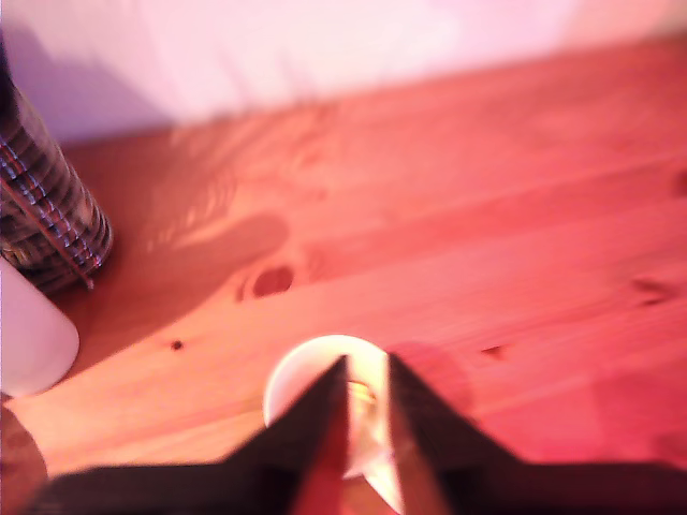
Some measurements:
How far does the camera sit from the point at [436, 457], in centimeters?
8.1
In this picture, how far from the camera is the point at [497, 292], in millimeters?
400
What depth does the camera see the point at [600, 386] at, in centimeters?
35.6
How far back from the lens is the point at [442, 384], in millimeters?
360
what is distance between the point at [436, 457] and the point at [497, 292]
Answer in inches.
13.3
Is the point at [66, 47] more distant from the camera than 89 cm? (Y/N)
N.
